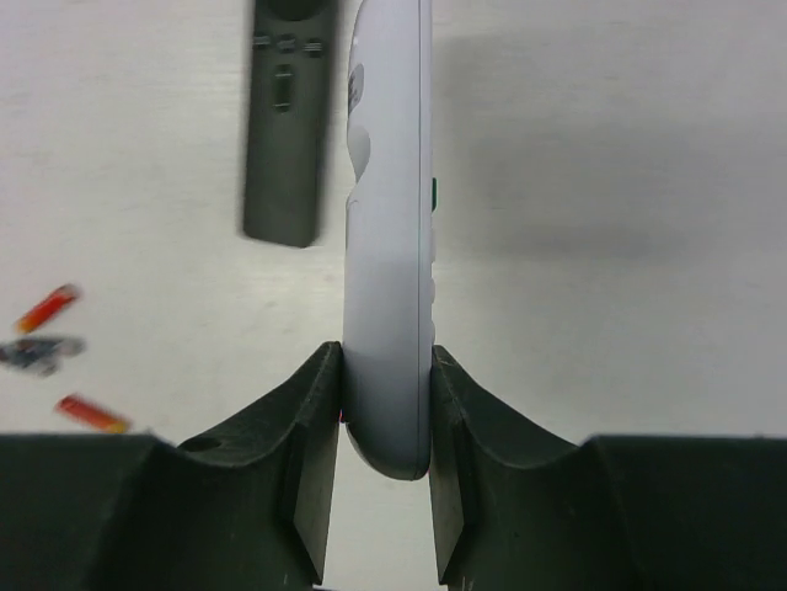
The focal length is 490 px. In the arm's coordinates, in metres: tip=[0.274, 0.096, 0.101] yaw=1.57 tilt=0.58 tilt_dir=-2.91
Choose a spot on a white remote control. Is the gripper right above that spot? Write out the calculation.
White remote control: at (391, 246)
Spot straight below the gripper: (381, 354)
Offset right in the picture: about 0.006 m
Offset up in the picture: about 0.038 m
Picture right, in the arm's axes = (cos(yaw), sin(yaw)) = (cos(1.57), sin(1.57)) = (0.001, 1.000)
Picture up, in the arm's axes = (-sin(yaw), cos(yaw)) = (-1.000, 0.001)
Move = offset right * picture right + offset up * picture up = 0.006 * (0.001, 1.000) + 0.038 * (-1.000, 0.001) = (-0.038, 0.006) m
New position = tip + move = (0.274, 0.096) + (-0.038, 0.006) = (0.236, 0.102) m
Distance to move = sqrt((-0.038)^2 + 0.006^2) = 0.038 m
Lined up (within 0.02 m)? 0.038 >= 0.02, so no
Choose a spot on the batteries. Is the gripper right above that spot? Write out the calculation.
Batteries: at (37, 355)
Spot straight below the gripper: (381, 354)
Offset right in the picture: about -0.228 m
Offset up in the picture: about -0.062 m
Picture right, in the arm's axes = (cos(yaw), sin(yaw)) = (cos(1.57), sin(1.57)) = (0.001, 1.000)
Picture up, in the arm's axes = (-sin(yaw), cos(yaw)) = (-1.000, 0.001)
Move = offset right * picture right + offset up * picture up = -0.228 * (0.001, 1.000) + (-0.062) * (-1.000, 0.001) = (0.062, -0.228) m
New position = tip + move = (0.274, 0.096) + (0.062, -0.228) = (0.336, -0.132) m
Distance to move = sqrt(0.062^2 + (-0.228)^2) = 0.236 m
Lined up (within 0.02 m)? 0.236 >= 0.02, so no
